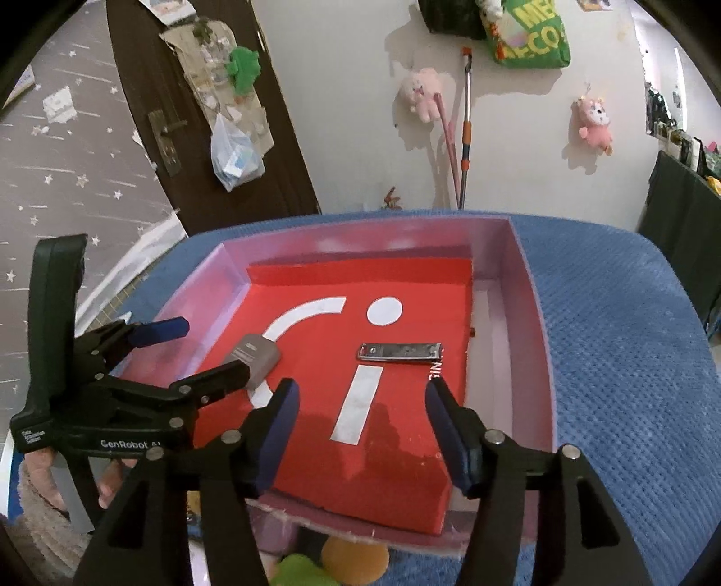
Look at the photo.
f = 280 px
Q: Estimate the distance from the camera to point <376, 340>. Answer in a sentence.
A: I'd say 9.0 inches.
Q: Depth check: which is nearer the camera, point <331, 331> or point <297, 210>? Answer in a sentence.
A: Point <331, 331> sits closer.
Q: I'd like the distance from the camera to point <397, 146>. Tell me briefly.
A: Roughly 43.7 inches from the viewpoint.
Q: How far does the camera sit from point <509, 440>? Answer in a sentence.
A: Point <509, 440> sits about 2.8 inches away.
